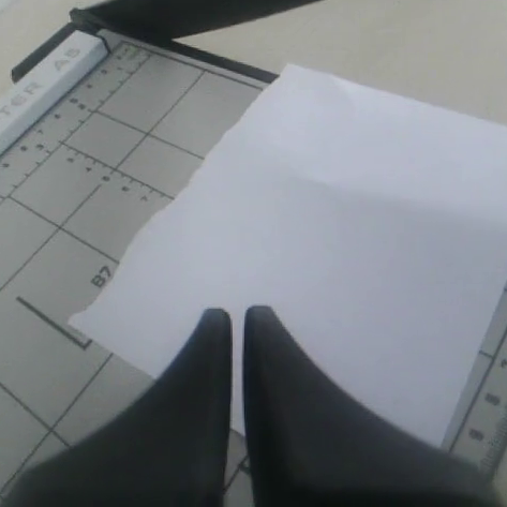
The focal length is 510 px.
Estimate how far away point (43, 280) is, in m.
0.18
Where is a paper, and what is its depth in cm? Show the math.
Position in the image: (346, 229)
Opposite edges: (175, 198), (489, 322)
Size in the image = √((489 − 175)² + (322 − 198)²) = 338 px
True size ≈ 10.6 cm
Distance = focal length × true size / size in the image = 510 × 10.6 / 338 = 16.0 cm
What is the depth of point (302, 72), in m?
0.21
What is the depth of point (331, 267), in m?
0.16
